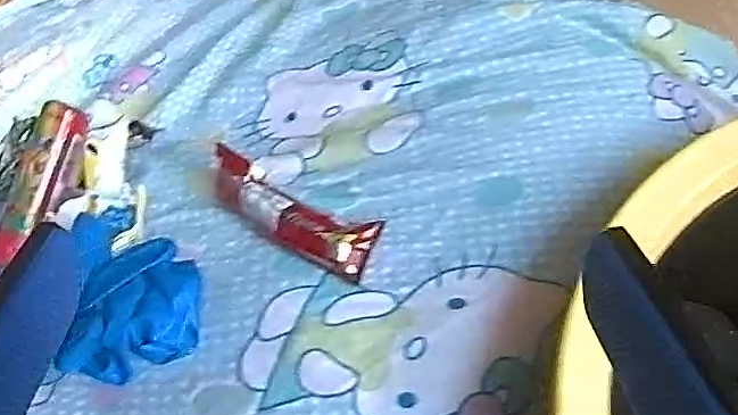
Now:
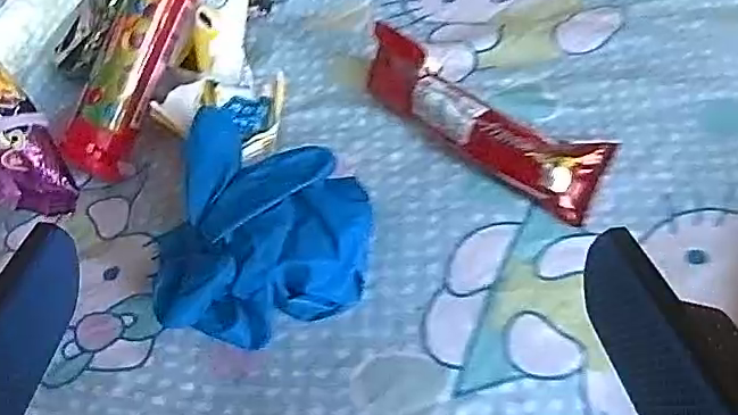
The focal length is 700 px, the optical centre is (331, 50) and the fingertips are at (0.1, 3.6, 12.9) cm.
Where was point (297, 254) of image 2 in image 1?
[143, 313]
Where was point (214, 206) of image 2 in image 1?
[91, 284]
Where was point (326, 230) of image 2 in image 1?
[164, 295]
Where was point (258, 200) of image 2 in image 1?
[119, 278]
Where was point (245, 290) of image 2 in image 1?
[110, 341]
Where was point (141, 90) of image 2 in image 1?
[45, 204]
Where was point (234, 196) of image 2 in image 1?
[104, 276]
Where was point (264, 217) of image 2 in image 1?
[122, 289]
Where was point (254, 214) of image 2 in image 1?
[115, 287]
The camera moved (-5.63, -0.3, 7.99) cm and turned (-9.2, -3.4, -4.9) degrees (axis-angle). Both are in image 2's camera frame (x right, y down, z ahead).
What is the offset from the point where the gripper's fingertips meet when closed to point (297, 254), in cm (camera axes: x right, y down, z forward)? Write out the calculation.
Match in image 1: (143, 313)
Lens distortion: too large to triangulate
Depth by eye ≈ 19.5 cm
Right of the camera ≈ -1.0 cm
Down from the camera ≈ 5.9 cm
Offset = (right, down, depth) - fingertips = (-1.0, 5.9, 19.5) - (0.1, 3.6, 12.9) = (-1.1, 2.3, 6.6) cm
Between the fingers? no
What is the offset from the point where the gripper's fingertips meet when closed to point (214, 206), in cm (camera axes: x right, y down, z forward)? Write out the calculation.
Match in image 1: (91, 284)
Lens distortion: too large to triangulate
Depth by eye ≈ 21.5 cm
Right of the camera ≈ -3.7 cm
Down from the camera ≈ 4.9 cm
Offset = (right, down, depth) - fingertips = (-3.7, 4.9, 21.5) - (0.1, 3.6, 12.9) = (-3.8, 1.3, 8.6) cm
Between the fingers? no
